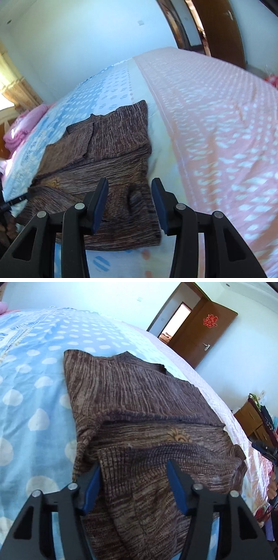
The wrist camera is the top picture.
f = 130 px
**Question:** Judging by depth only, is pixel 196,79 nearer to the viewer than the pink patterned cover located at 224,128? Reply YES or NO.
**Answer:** NO

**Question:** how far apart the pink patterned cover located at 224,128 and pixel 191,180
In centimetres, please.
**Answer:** 11.3 cm

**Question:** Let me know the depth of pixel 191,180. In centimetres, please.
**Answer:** 16.5 cm

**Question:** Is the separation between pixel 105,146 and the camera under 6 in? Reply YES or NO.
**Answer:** NO

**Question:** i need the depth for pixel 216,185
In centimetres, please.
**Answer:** 14.4 cm

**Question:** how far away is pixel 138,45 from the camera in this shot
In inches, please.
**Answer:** 69.5 in

